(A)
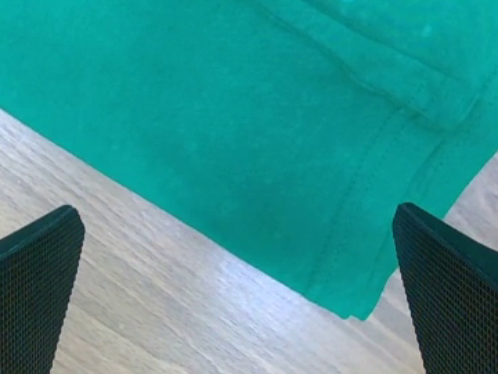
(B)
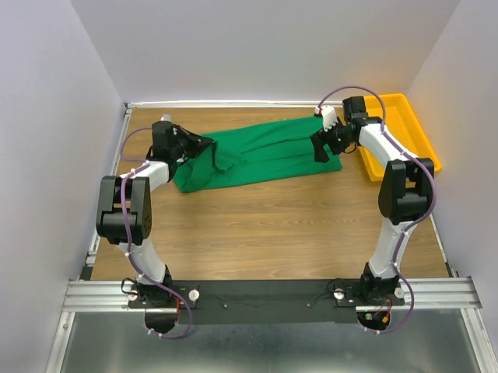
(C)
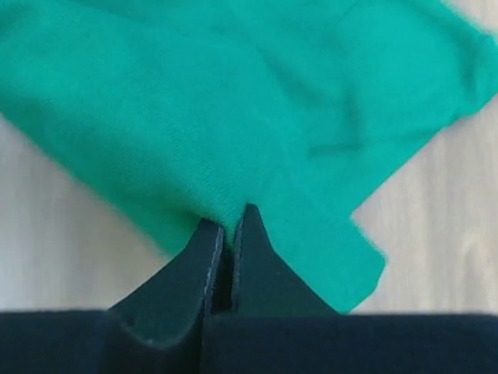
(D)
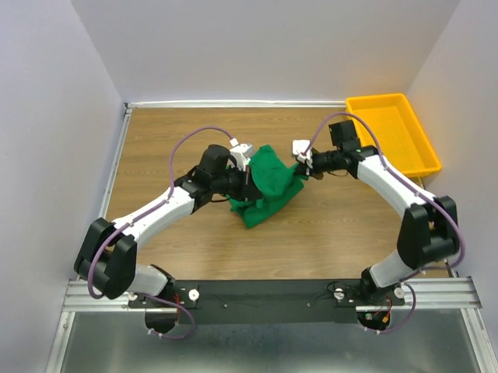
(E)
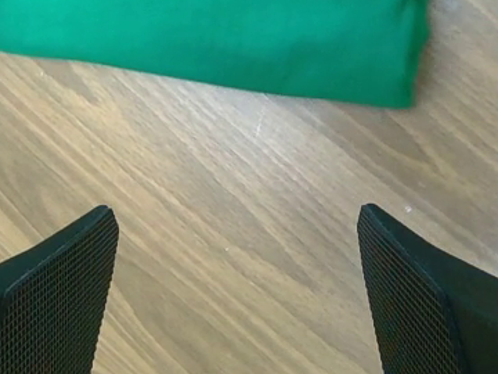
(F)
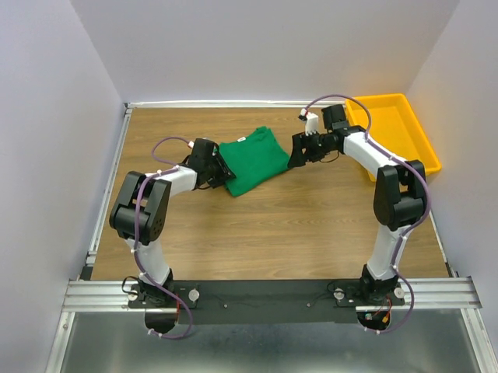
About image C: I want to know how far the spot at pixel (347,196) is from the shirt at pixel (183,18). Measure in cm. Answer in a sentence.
The actual distance between the spot at pixel (347,196) and the shirt at pixel (183,18) is close to 12.8 cm.

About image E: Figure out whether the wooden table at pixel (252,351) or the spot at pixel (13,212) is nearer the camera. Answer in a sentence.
Comparing the spot at pixel (13,212) with the wooden table at pixel (252,351), the nearer to the camera is the wooden table at pixel (252,351).

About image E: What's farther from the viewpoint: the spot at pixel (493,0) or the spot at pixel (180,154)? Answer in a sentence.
Of the spot at pixel (493,0) and the spot at pixel (180,154), the more distant from the viewpoint is the spot at pixel (180,154).

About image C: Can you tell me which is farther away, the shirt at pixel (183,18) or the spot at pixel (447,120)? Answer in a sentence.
Given the shirt at pixel (183,18) and the spot at pixel (447,120), the farther one from the lens is the spot at pixel (447,120).

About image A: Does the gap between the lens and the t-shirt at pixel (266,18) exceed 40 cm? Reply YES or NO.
NO

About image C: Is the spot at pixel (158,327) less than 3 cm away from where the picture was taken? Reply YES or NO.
NO

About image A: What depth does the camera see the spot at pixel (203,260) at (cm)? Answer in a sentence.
Along the camera's viewing axis, the spot at pixel (203,260) is 23.4 cm out.

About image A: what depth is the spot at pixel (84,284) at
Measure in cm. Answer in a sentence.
From where the picture was taken, the spot at pixel (84,284) is about 24.1 cm away.

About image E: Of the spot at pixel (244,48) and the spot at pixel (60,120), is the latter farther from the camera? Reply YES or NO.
YES

